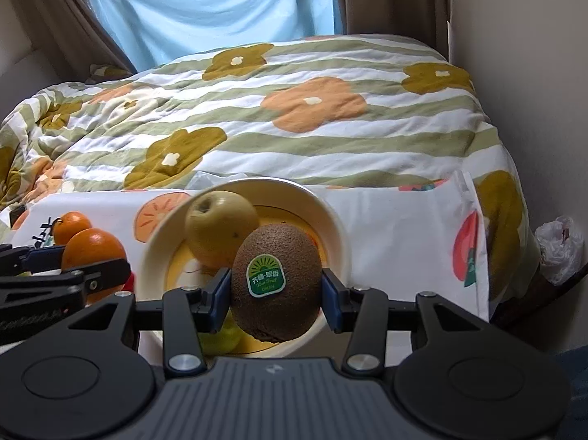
Measured across, the brown kiwi at (x=281, y=317) comes to 1.5 inches.
From the flowered striped quilt at (x=374, y=111) to the green fruit at (x=217, y=344) it is 27.5 inches.
The z-distance from the camera to the yellow apple at (x=219, y=219) is 10.2 inches.
distance from the brown kiwi at (x=281, y=317) to the yellow apple at (x=219, y=219) is roughly 6.0 inches
The estimate for the length of the brown kiwi at (x=281, y=317) is 2.1 inches.
